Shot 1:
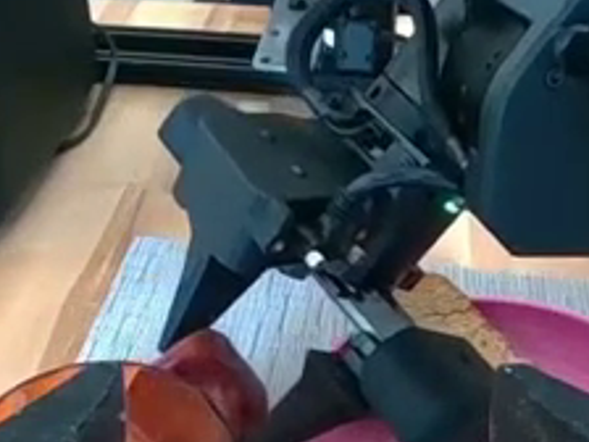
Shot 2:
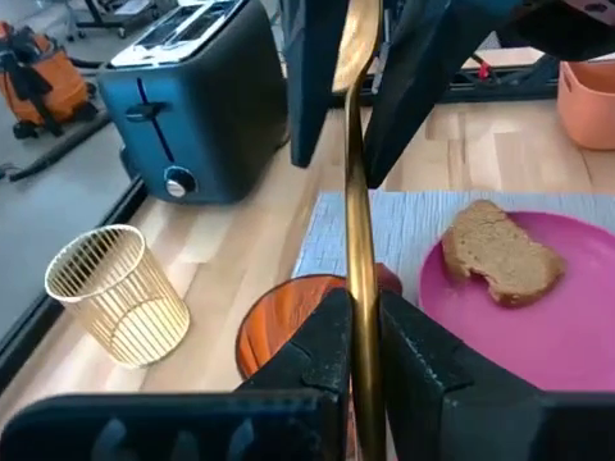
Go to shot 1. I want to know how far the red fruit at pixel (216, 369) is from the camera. Around 36.0 centimetres.
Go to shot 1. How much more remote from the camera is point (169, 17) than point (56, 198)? About 23.7 centimetres further away.
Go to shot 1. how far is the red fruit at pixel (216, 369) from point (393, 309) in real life About 8.8 centimetres.
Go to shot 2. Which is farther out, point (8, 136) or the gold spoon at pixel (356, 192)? Point (8, 136) is further away.
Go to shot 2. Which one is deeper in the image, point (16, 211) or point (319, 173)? point (16, 211)
